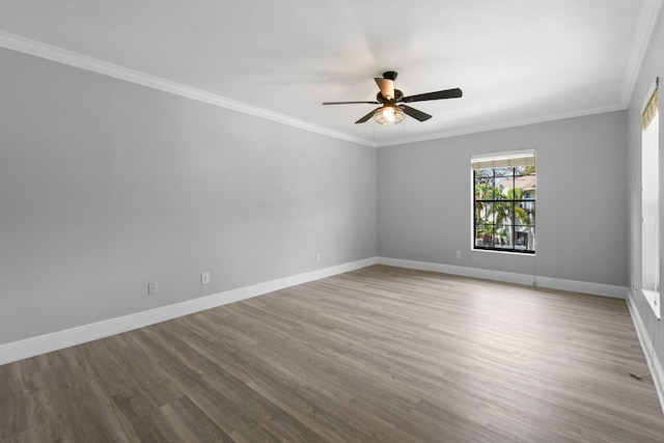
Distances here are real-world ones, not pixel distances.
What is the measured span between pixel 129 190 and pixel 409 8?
10.0ft

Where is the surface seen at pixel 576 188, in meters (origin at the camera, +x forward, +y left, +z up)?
(4.57, -3.57, 0.48)

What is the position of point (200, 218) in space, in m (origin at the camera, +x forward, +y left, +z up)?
(3.84, 1.61, 0.04)

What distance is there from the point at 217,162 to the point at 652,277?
4792 millimetres

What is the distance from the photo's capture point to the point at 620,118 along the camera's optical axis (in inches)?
168

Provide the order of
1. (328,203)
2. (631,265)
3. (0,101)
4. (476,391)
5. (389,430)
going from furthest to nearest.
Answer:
(328,203)
(631,265)
(0,101)
(476,391)
(389,430)

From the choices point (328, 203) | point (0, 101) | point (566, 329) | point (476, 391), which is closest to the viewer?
point (476, 391)

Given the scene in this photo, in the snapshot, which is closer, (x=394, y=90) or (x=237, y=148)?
(x=394, y=90)

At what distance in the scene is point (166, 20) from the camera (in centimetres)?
234

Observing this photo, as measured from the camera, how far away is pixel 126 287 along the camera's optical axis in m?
3.21

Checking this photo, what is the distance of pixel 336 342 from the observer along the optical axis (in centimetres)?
289

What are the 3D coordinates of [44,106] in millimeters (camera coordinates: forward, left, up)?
(2736, 2516, 1006)

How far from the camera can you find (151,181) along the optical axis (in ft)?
11.2

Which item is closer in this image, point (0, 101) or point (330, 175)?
point (0, 101)

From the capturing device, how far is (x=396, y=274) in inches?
227

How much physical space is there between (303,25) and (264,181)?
2.48 meters

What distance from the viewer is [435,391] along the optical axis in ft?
6.88

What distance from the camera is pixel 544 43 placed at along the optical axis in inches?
105

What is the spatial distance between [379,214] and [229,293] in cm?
376

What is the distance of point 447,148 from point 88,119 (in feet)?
17.4

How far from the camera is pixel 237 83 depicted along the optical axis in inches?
138

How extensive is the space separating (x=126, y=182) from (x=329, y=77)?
237 cm

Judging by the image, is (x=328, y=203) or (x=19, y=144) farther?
(x=328, y=203)
